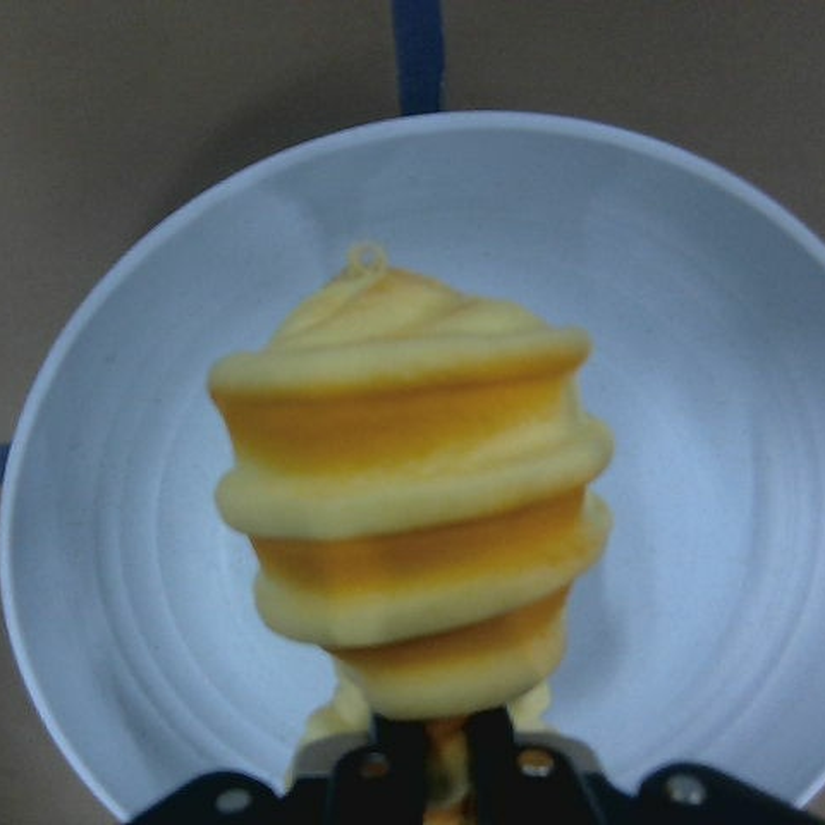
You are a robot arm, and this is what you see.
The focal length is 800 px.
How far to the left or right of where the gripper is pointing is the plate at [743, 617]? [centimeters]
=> right 8.1cm
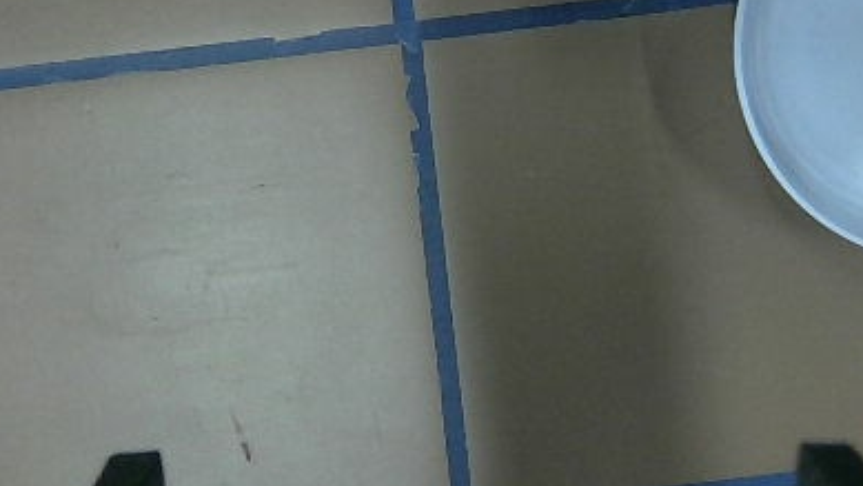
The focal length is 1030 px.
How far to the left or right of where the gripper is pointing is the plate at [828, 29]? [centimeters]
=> right 18.6cm
